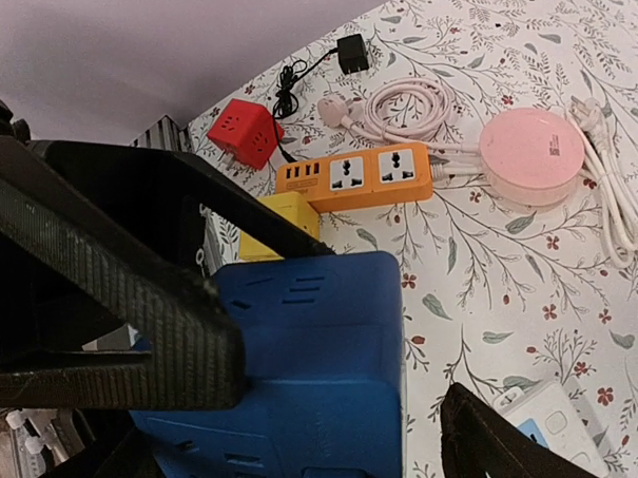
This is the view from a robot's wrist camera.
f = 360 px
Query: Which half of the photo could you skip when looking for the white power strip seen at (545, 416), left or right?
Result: left
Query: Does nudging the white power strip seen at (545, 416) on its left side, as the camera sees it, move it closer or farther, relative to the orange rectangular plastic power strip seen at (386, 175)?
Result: farther
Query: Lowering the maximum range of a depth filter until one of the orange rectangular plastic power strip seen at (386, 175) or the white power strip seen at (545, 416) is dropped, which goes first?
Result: the orange rectangular plastic power strip
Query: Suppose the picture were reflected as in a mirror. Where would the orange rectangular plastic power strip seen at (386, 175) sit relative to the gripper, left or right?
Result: left
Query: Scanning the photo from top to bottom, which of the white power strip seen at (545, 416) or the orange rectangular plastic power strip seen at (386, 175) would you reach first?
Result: the orange rectangular plastic power strip
